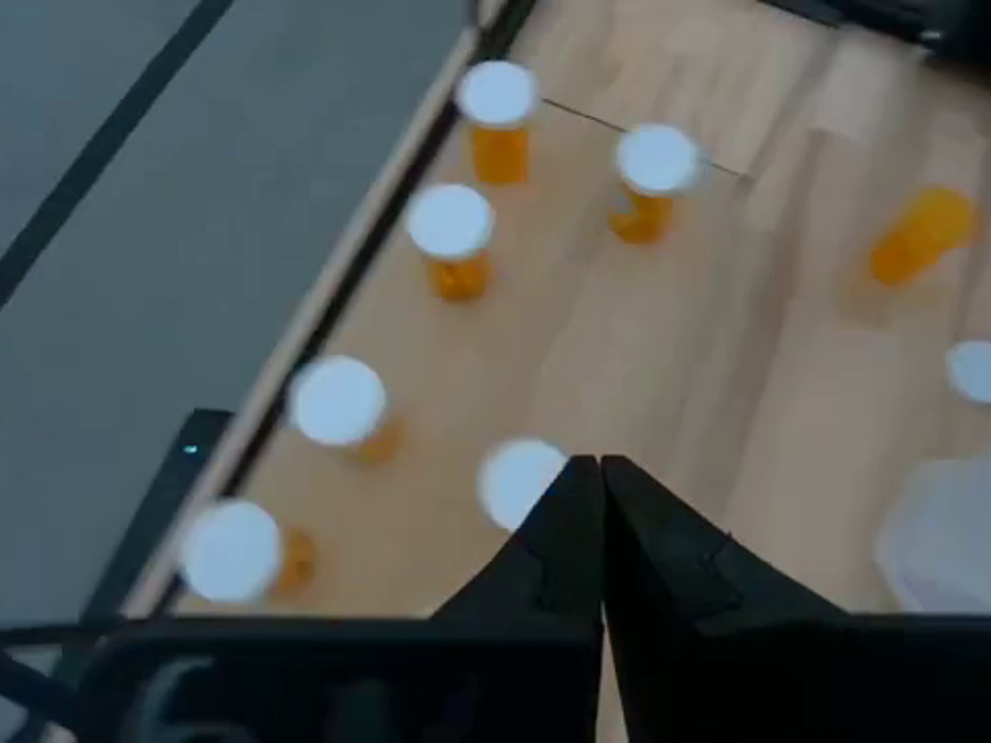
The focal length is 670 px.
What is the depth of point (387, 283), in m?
0.419
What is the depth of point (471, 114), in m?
0.384
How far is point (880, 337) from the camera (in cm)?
46.8
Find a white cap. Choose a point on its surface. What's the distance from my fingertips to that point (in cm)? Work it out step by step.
Where the fingertips would meet: pixel (607, 494), depth ~ 11.0 cm
White cap: pixel (232, 550), depth ~ 30.1 cm
Forward = object depth - fingertip depth = 30.1 - 11.0 = 19.1 cm
Right of the fingertips ~ -15.2 cm
Down from the fingertips ~ 5.9 cm
Total distance = sqrt(forward**2 + right**2 + down**2) = sqrt(19.1**2 + (-15.2)**2 + 5.9**2) = 25.1 cm
